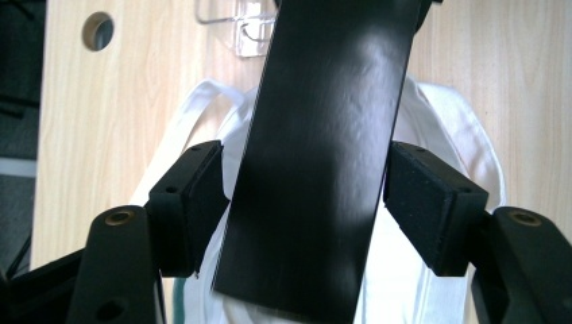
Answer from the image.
Input: If I'm looking through this camera, how far away is the point at (135, 212)?
Output: ~72 mm
Input: What is the Euclidean distance between the point at (181, 50) and the point at (325, 272)?
Output: ~309 mm
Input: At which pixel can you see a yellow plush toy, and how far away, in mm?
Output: can't see any yellow plush toy
Input: What's the range from the camera to the flat black slab at (324, 155)?
Output: ~92 mm
